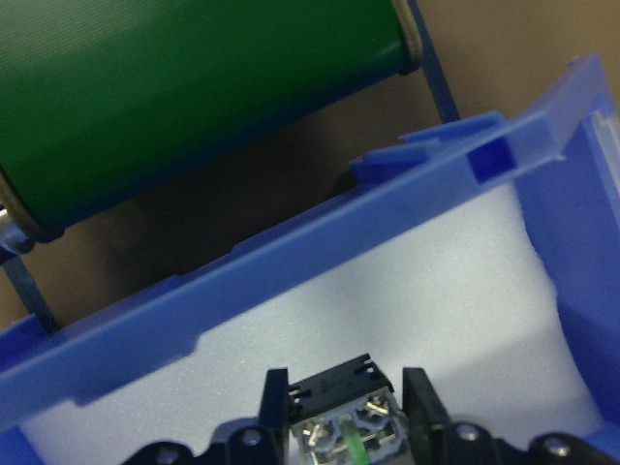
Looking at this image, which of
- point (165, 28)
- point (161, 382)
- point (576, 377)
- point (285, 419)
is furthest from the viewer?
point (576, 377)

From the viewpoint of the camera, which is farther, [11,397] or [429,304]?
[429,304]

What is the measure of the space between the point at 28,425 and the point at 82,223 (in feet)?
0.323

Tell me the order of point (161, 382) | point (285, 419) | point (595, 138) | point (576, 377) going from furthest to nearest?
point (576, 377) → point (161, 382) → point (595, 138) → point (285, 419)

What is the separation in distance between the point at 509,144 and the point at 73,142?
14.0cm

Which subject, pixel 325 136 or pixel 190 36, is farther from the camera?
pixel 325 136

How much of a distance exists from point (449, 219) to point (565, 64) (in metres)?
0.112

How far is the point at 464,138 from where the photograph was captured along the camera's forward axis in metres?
0.112

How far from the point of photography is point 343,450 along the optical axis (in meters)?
0.143

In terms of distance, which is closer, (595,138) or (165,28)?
(165,28)

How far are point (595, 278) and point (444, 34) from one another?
142 mm

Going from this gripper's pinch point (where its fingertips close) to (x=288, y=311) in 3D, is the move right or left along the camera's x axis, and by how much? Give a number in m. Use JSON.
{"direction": "left", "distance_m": 0.024}

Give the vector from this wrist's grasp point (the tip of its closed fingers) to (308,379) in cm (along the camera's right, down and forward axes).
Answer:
(-1.3, -0.5, 0.4)

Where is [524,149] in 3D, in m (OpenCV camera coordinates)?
(0.048, -0.018, 0.103)

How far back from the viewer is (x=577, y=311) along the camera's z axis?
22.2cm

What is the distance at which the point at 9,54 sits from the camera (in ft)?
0.494

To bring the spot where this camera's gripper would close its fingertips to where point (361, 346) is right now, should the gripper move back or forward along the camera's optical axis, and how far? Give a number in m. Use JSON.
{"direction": "forward", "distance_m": 0.063}

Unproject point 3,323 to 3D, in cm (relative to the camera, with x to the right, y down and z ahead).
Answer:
(-16.1, 4.8, 22.9)

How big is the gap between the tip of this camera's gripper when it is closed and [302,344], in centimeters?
6.2

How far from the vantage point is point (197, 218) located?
23.1 centimetres

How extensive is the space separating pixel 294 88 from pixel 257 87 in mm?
13

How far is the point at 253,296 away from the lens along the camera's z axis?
0.331 feet

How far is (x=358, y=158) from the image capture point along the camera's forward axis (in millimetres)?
233

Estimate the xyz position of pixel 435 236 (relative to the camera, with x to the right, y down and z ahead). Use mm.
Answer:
(59, 4, 221)

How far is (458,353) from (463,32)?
167 millimetres

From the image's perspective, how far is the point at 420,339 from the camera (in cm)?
22.6

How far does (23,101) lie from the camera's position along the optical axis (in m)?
0.153
